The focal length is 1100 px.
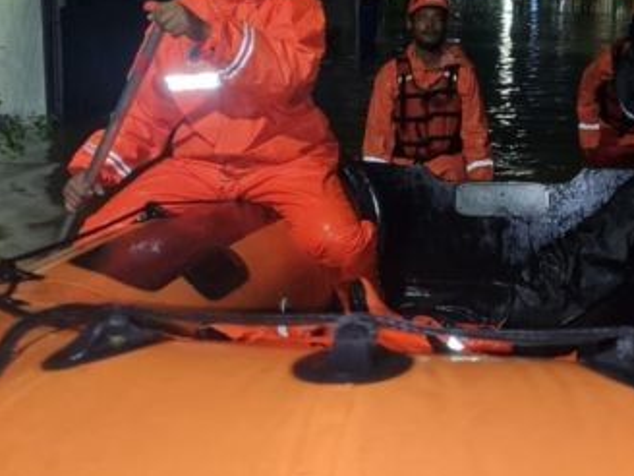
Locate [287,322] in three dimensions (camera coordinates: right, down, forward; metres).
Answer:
(-0.06, 0.18, 2.46)

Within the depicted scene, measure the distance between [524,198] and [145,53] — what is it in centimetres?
179

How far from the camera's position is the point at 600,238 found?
375 centimetres

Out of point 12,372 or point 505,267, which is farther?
point 505,267

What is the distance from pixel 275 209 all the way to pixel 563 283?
1.06 metres

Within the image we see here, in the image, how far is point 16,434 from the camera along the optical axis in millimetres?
2238

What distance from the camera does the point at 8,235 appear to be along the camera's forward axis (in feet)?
23.7

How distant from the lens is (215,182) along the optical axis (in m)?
4.04

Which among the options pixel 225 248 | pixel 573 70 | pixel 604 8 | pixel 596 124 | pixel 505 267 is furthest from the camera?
pixel 604 8

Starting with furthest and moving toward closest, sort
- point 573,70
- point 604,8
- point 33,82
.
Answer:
1. point 604,8
2. point 573,70
3. point 33,82

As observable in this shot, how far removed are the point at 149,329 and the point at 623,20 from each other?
38.9 metres

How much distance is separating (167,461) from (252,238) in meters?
1.67

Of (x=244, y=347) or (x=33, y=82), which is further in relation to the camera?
(x=33, y=82)

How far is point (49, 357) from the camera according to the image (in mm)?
2428

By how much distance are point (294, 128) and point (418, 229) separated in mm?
892

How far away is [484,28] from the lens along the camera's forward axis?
120ft

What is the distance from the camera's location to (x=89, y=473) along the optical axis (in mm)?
2103

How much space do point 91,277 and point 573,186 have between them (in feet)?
7.58

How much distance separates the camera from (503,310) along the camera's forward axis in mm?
3983

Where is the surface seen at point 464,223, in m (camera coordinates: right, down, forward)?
(0.64, -0.06, 4.76)

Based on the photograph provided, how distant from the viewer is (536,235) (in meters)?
4.73

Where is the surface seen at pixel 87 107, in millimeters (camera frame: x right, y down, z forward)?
(-2428, -1413, 12140)

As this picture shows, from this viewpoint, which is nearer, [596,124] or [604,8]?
[596,124]
